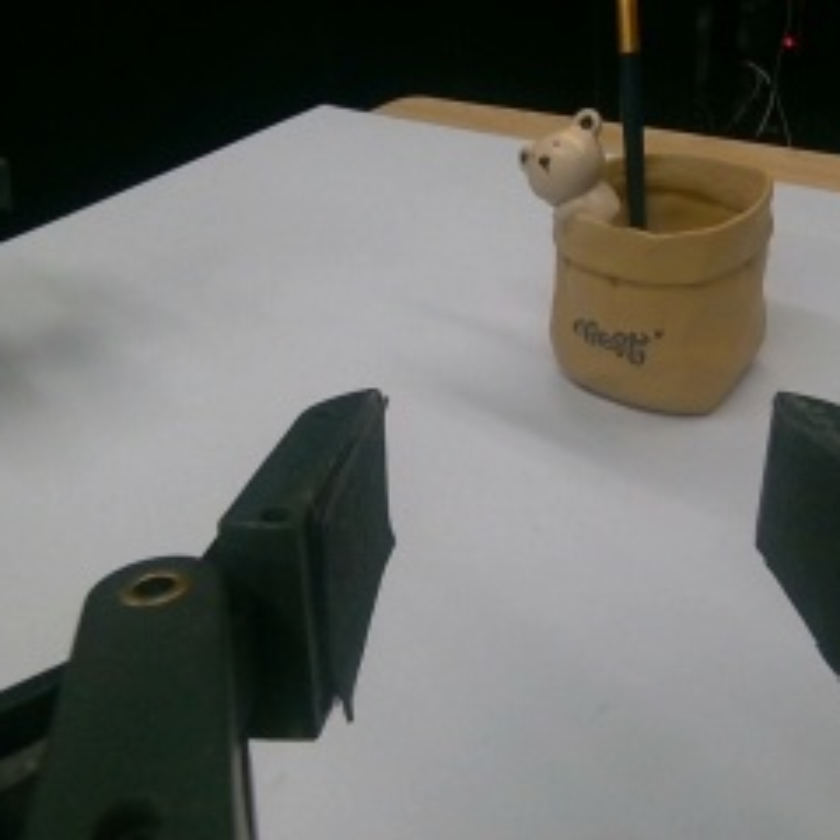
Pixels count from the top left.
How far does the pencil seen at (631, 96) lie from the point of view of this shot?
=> 11.2 inches.
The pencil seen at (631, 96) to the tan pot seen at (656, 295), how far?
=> 3.3 inches.
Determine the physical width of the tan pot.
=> 2.9 inches.
